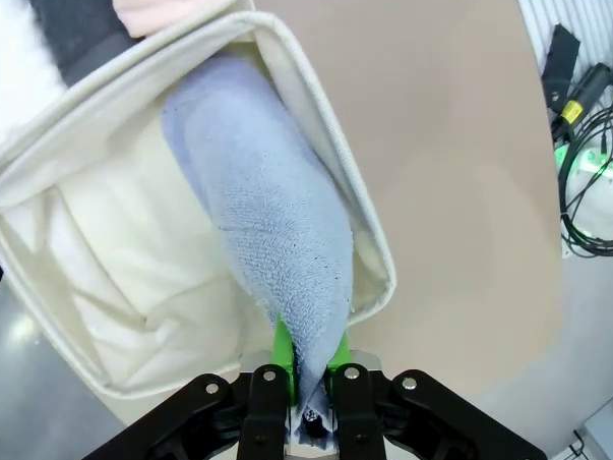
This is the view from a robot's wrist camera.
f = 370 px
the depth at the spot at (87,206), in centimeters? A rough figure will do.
33 centimeters

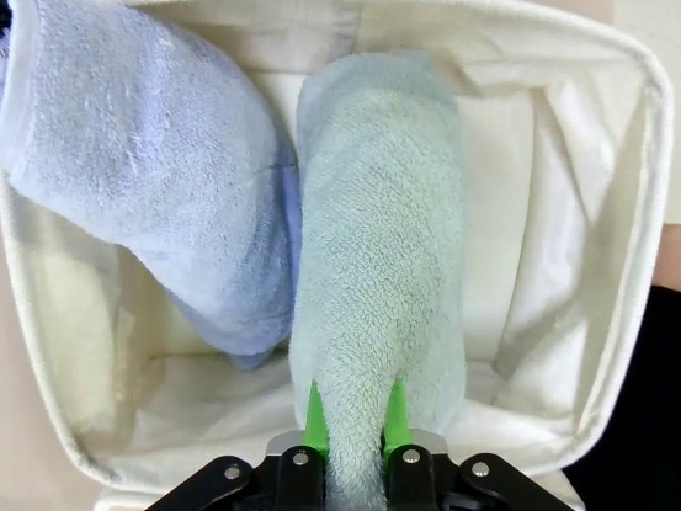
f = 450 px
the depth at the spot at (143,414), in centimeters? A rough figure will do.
23 centimeters

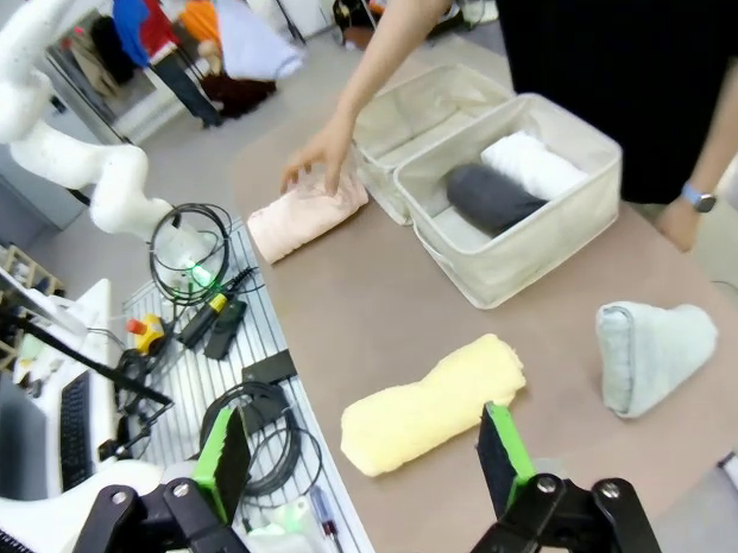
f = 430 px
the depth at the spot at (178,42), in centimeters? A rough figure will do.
307 centimeters

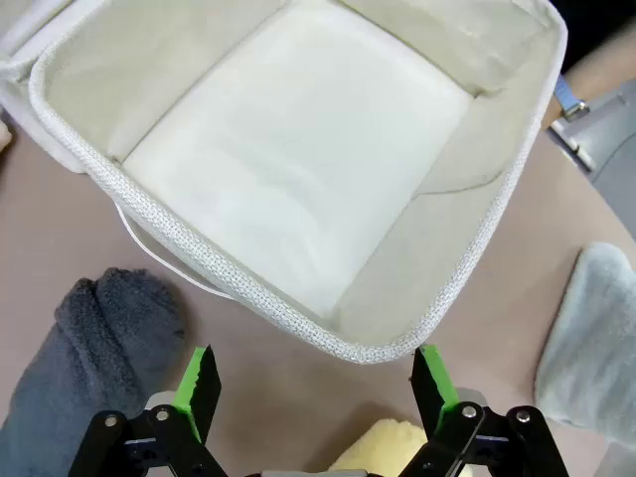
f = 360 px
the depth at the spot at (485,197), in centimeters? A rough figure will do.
15 centimeters

